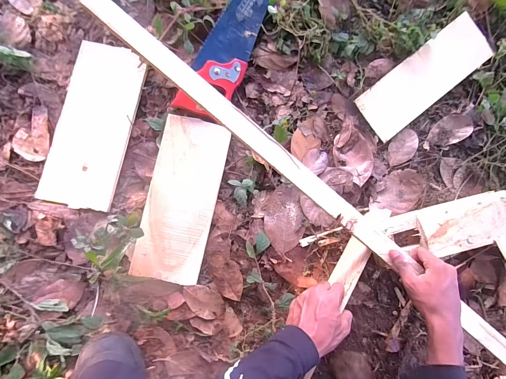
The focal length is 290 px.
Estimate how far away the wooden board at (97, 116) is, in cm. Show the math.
Edge pixels: (119, 47), (71, 208)
True size: about 31.3 cm
Size in the image = sqrt((119 - 71)^2 + (208 - 47)^2) = 168 px
Depth = focal length * true size / size in the image = 290 * 31.3 / 168 = 54.0 cm
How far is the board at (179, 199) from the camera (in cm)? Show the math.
Edge pixels: (200, 119), (160, 279)
True size: about 31.3 cm
Size in the image = sqrt((200 - 160)^2 + (279 - 119)^2) = 165 px
Depth = focal length * true size / size in the image = 290 * 31.3 / 165 = 55.0 cm
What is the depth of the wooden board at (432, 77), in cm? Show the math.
Edge pixels: (368, 123), (481, 31)
True size: about 30.8 cm
Size in the image = sqrt((481 - 368)^2 + (123 - 31)^2) = 146 px
Depth = focal length * true size / size in the image = 290 * 30.8 / 146 = 61.2 cm
